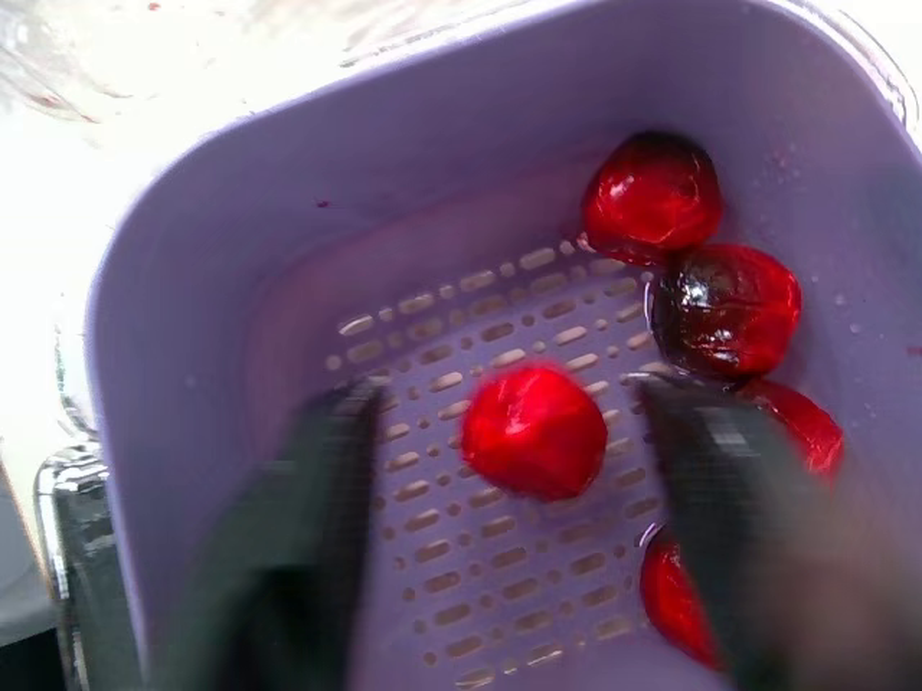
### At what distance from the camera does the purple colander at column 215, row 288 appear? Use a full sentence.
The distance between the camera and the purple colander at column 215, row 288 comes out to 125 mm.

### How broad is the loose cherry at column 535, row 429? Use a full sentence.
For the loose cherry at column 535, row 429, the width is 31 mm.

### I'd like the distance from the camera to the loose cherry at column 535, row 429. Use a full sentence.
The picture puts the loose cherry at column 535, row 429 at a depth of 112 mm.

